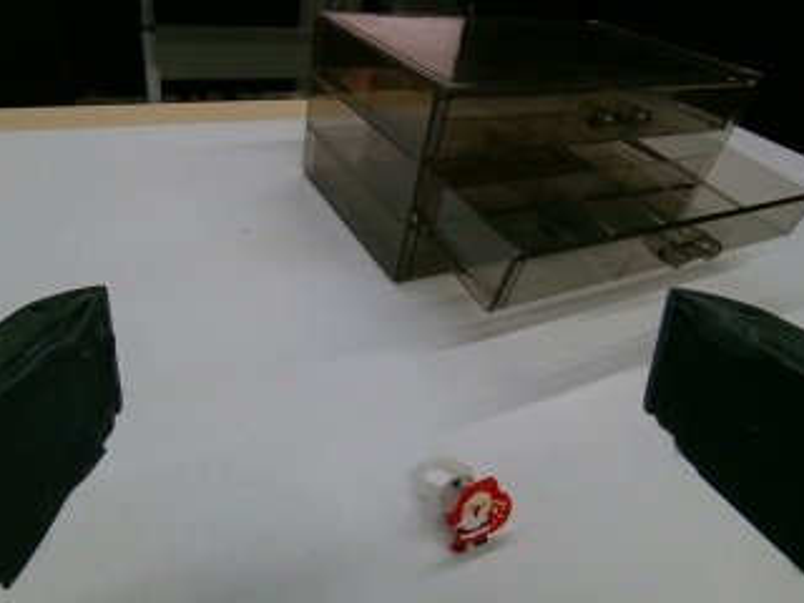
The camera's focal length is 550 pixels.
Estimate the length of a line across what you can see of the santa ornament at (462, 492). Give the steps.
Actual size: about 3.3 cm
Edges: (443, 458), (487, 536)
Apparent size = sqrt((487 - 443)^2 + (536 - 458)^2) = 90 px
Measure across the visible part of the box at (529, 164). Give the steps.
Actual size: about 28.6 cm
Edges: (305, 156), (779, 174)
Apparent size = sqrt((779 - 305)^2 + (174 - 156)^2) = 474 px
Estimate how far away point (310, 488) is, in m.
0.195
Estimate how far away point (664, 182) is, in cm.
34.2
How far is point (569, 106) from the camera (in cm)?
26.9
